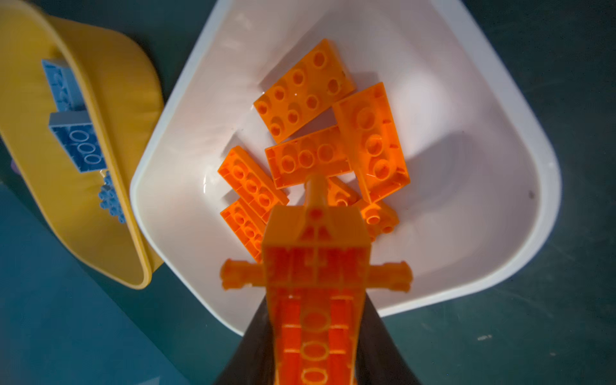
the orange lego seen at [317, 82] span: 6.3 centimeters
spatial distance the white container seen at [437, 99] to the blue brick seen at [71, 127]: 33.0 centimeters
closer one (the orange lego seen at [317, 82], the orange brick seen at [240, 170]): The orange lego
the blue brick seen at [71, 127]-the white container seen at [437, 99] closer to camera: The white container
